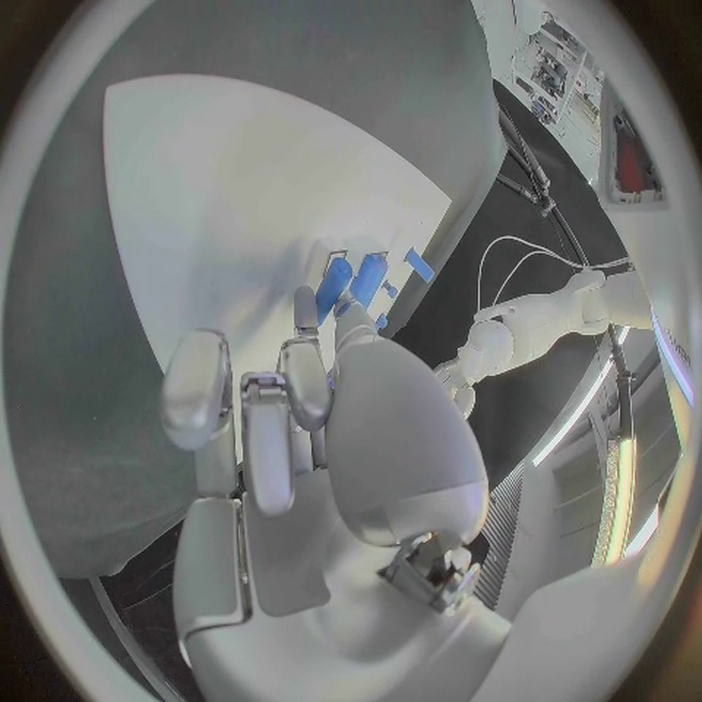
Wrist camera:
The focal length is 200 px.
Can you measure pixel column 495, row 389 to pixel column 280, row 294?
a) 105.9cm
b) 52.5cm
a) 105.9cm
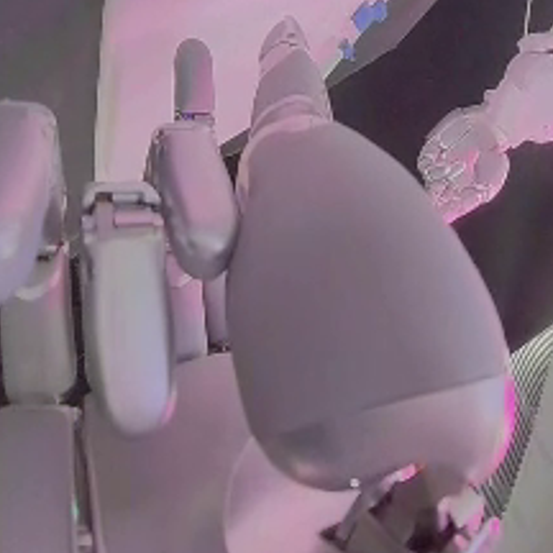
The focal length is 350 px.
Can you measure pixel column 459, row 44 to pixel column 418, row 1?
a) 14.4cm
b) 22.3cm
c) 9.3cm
b) 22.3cm
